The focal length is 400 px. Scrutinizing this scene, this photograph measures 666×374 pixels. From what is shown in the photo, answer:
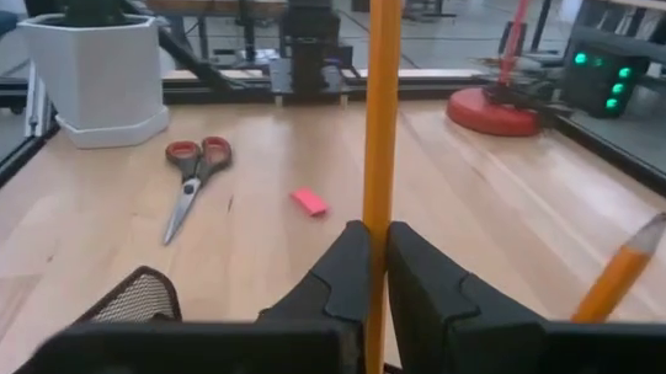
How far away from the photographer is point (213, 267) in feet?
1.066

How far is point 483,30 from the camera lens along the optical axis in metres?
4.651

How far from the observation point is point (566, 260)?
34.9 centimetres

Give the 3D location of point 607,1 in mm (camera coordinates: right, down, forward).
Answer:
(2381, -1607, 3360)

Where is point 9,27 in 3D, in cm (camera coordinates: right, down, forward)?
(-212.9, -104.8, 262.3)

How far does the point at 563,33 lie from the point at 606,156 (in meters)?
4.326

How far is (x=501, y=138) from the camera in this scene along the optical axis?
569 mm

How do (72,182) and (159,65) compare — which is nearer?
(72,182)

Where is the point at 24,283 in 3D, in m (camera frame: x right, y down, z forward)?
(-0.232, 0.072, 0.302)

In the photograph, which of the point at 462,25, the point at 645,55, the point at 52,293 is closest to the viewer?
the point at 52,293

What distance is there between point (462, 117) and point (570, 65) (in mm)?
3532

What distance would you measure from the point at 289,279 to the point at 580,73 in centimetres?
383.6

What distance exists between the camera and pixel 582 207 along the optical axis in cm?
42.4

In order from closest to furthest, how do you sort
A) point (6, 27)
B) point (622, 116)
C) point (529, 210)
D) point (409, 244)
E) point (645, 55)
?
point (409, 244)
point (529, 210)
point (6, 27)
point (645, 55)
point (622, 116)

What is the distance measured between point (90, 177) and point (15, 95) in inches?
11.11

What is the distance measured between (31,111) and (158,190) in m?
0.257

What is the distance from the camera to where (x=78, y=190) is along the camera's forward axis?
0.413 m

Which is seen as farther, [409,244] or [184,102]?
[184,102]

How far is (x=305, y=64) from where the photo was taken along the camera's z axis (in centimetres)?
64.2

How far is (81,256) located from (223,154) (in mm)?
192

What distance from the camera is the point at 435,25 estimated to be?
15.766ft

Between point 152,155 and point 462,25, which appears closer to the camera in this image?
point 152,155

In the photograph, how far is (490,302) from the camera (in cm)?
6.3
